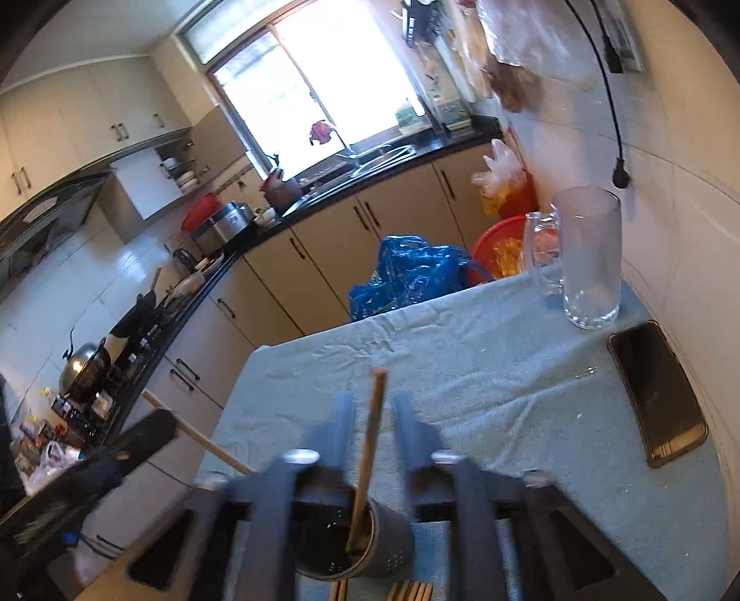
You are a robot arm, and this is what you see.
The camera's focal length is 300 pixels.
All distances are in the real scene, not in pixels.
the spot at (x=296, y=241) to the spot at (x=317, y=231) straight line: 13 cm
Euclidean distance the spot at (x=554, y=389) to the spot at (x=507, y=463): 9 cm
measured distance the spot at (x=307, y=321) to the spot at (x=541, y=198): 142 cm
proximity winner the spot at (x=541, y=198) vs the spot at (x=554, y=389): the spot at (x=554, y=389)
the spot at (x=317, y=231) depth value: 139 cm
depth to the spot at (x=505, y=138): 97 cm
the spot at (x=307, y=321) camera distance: 177 cm
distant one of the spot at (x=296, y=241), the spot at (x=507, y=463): the spot at (x=296, y=241)
